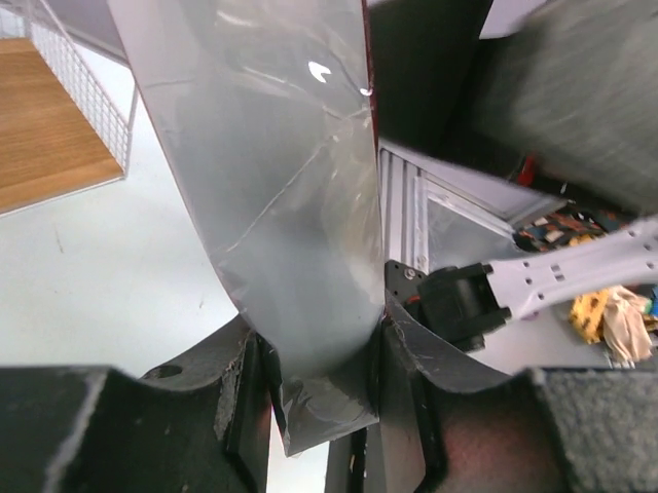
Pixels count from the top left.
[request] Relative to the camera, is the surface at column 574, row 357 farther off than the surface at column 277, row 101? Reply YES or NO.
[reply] YES.
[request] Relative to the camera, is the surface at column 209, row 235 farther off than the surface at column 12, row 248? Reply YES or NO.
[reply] NO.
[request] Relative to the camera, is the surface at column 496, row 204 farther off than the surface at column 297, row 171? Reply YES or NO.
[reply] YES.
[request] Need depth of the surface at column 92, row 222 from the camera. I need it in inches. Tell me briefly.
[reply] Depth: 15.4 inches.
